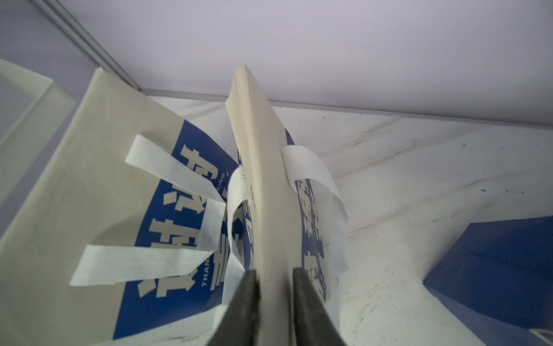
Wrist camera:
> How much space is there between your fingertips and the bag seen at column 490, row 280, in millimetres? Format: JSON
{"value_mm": 234}
